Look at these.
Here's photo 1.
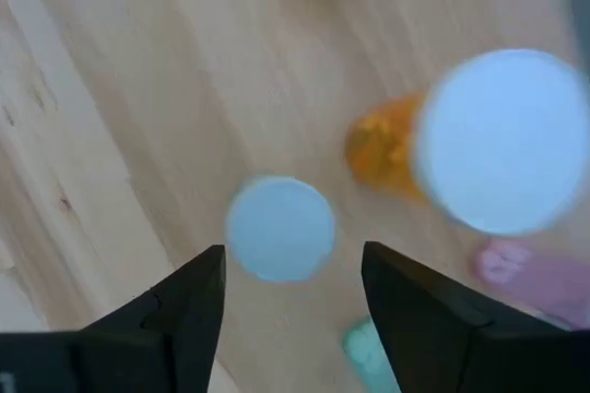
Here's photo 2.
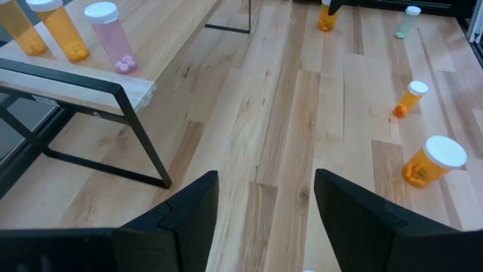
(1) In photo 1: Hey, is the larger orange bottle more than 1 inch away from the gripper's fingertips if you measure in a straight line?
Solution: yes
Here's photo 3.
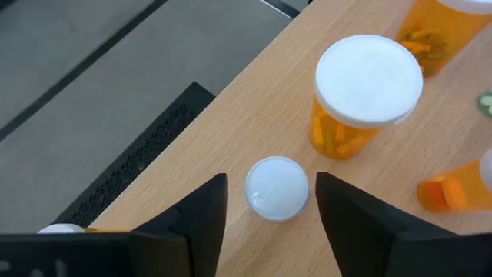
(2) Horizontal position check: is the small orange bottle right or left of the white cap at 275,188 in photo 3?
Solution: right
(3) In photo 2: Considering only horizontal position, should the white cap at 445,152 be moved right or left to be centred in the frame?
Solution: left
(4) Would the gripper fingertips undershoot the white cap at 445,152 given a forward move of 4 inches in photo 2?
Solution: yes
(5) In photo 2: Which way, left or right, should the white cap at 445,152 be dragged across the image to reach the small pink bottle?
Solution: left
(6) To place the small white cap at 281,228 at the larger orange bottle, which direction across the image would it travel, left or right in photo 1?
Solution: right
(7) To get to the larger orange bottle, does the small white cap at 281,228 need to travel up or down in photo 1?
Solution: up
